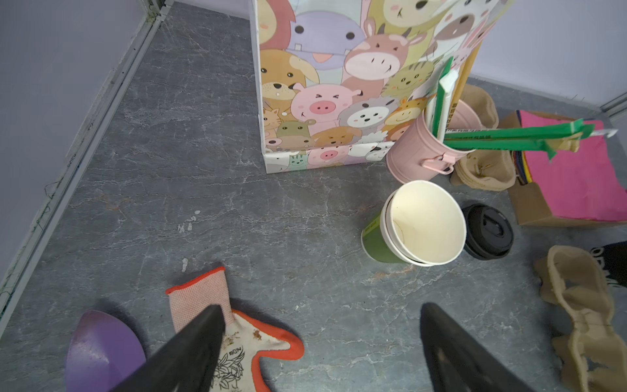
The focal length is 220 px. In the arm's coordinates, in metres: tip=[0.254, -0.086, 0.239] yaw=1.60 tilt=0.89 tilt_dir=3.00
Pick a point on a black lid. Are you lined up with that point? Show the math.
Black lid: at (490, 234)
Where the gripper would land if lowered straight down: (283, 302)
Error right in the picture ≈ 0.322 m
Error up in the picture ≈ 0.089 m
Picture right, in the arm's axes = (cos(yaw), sin(yaw)) = (cos(1.60), sin(1.60)) = (-0.029, 1.000)
Picture up, in the arm's axes = (-sin(yaw), cos(yaw)) = (-1.000, -0.029)
Move = error right × picture right + error up × picture up = 0.322 × (-0.029, 1.000) + 0.089 × (-1.000, -0.029) = (-0.098, 0.319) m
New position = tip + move = (0.254, -0.086) + (-0.098, 0.319) = (0.156, 0.233) m
Distance to move = √((-0.098)² + 0.319²) = 0.334 m
Lined up (within 0.02 m)? 0.334 ≥ 0.02, so no
